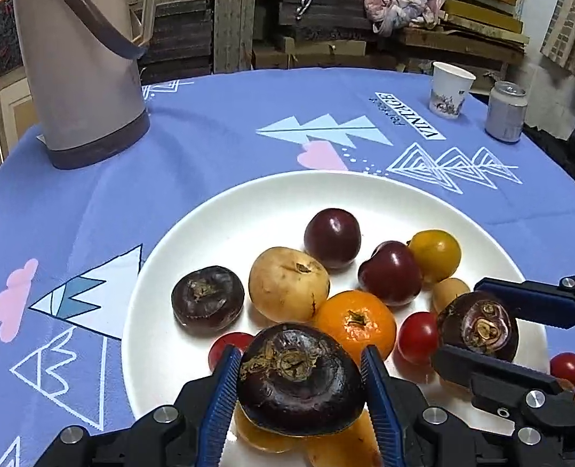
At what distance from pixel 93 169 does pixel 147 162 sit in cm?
7.7

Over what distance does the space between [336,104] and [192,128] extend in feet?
0.704

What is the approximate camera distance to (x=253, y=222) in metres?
0.244

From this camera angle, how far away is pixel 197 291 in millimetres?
182

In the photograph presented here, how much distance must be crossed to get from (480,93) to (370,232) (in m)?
1.580

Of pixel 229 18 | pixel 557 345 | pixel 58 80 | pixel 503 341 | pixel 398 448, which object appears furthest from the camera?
pixel 229 18

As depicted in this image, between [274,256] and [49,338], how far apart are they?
179 millimetres

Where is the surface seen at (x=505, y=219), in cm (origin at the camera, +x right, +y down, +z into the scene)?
(22.6, -2.0, 28.8)

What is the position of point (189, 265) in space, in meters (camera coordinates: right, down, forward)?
(-0.065, 0.020, 0.209)

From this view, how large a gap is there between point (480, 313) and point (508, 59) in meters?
1.737

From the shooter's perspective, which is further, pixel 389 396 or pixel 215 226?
pixel 215 226

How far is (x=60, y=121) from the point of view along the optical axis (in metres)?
0.317

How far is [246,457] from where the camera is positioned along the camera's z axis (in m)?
0.134

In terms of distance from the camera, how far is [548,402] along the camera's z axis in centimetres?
6.8

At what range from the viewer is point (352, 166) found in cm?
34.0

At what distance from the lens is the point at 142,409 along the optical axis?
12.6 cm

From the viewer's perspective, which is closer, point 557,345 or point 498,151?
point 557,345

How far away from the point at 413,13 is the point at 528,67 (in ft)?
2.414

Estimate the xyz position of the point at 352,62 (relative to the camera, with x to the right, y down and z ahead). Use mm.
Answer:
(269, -749, 1268)

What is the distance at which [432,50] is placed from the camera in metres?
1.185

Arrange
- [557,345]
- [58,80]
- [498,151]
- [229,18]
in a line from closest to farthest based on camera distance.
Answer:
[557,345] → [58,80] → [498,151] → [229,18]

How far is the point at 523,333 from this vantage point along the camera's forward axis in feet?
0.541

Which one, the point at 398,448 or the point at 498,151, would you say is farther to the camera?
the point at 498,151
